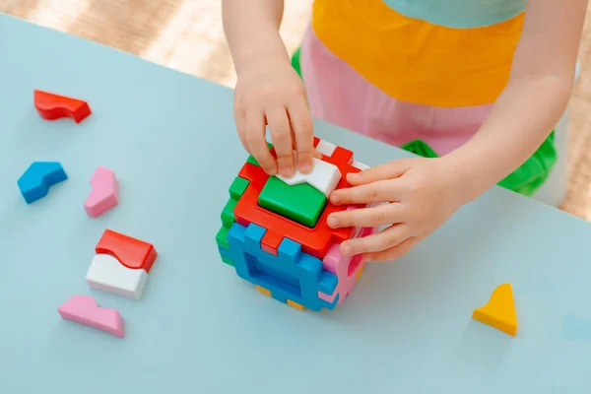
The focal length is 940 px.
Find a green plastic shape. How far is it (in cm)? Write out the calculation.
Pixel: (229, 214)
Endpoints: (222, 259), (238, 176)
Size in the image = √((238 − 222)² + (259 − 176)²) = 85 px
Actual size ≈ 7.4 cm
Distance = focal length × actual size ÷ size in the image = 940 × 7.4 ÷ 85 = 81.8 cm
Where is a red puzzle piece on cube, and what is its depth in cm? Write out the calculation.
Pixel: (288, 226)
Endpoints: (234, 214), (347, 207)
Size in the image = √((347 − 234)² + (214 − 207)²) = 113 px
Actual size ≈ 9.5 cm
Distance = focal length × actual size ÷ size in the image = 940 × 9.5 ÷ 113 = 79.0 cm
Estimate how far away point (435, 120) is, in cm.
110.2
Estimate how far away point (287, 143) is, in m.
0.822
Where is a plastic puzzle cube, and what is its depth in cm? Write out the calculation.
Pixel: (293, 232)
Endpoints: (269, 144), (302, 307)
Size in the image = √((302 − 269)² + (307 − 144)²) = 166 px
Actual size ≈ 14.3 cm
Distance = focal length × actual size ÷ size in the image = 940 × 14.3 ÷ 166 = 81.0 cm
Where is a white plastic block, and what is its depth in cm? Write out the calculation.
Pixel: (115, 277)
Endpoints: (89, 268), (144, 287)
Size in the image = √((144 − 89)² + (287 − 268)²) = 58 px
Actual size ≈ 5.3 cm
Distance = focal length × actual size ÷ size in the image = 940 × 5.3 ÷ 58 = 85.9 cm
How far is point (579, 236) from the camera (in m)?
0.876
